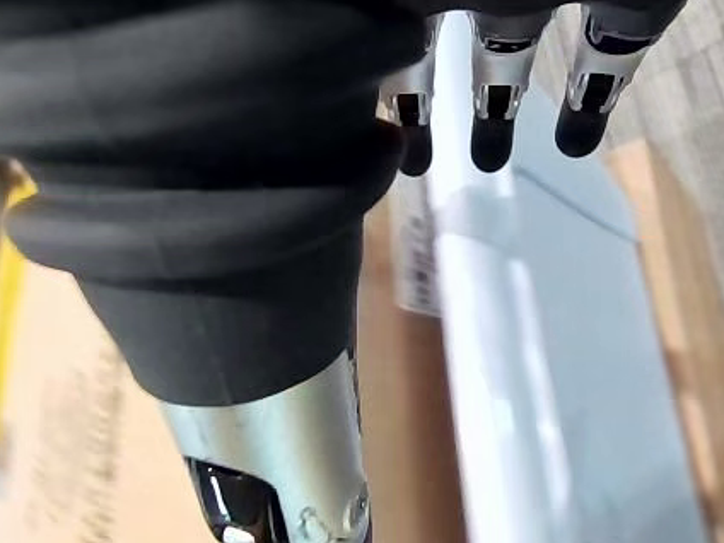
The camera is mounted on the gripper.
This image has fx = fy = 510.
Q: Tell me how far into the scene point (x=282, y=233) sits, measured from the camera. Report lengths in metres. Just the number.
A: 0.051
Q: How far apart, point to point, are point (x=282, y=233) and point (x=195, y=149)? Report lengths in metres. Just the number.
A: 0.010
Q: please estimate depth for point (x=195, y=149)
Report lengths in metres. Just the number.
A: 0.046
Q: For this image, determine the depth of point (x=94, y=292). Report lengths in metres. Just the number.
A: 0.054
